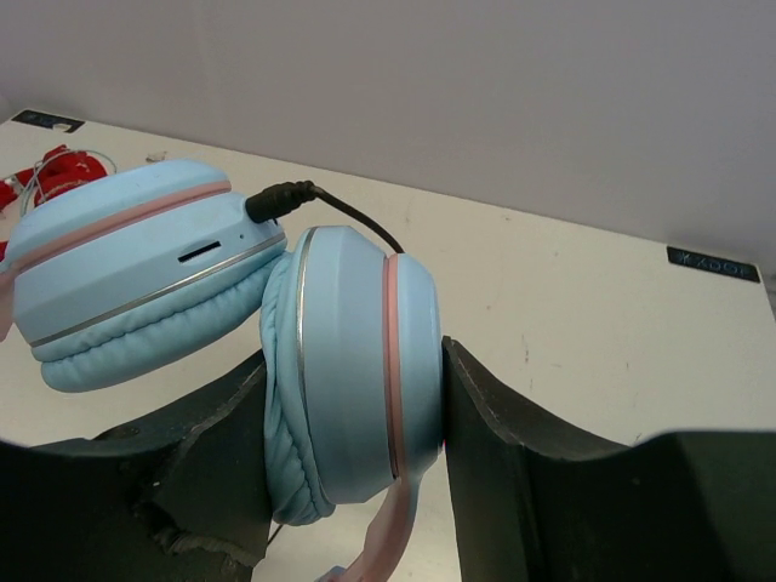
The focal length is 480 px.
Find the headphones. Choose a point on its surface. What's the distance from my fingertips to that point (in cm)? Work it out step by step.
Where the fingertips would meet: at (368, 351), depth ≈ 14.9 cm
Headphones: at (141, 266), depth ≈ 12.7 cm
Forward = object depth - fingertip depth = 12.7 - 14.9 = -2.2 cm
Right of the fingertips ≈ -6.0 cm
Down from the fingertips ≈ -2.5 cm
Straight-line distance = √(forward² + right² + down²) = √((-2.2)² + (-6.0)² + (-2.5)²) = 6.9 cm
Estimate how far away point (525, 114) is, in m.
0.545
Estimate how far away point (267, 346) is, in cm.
11.7
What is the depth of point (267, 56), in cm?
57.9
